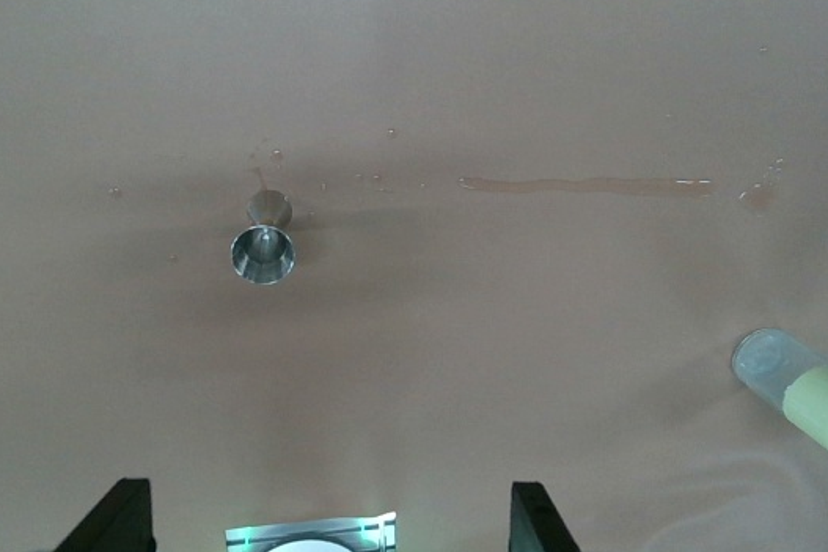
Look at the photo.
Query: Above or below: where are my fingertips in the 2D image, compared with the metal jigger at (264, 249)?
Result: below
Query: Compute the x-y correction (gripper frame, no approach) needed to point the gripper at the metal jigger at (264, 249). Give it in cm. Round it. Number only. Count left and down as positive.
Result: (8, -4)
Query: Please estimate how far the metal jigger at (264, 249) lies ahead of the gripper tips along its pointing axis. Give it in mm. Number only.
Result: 318
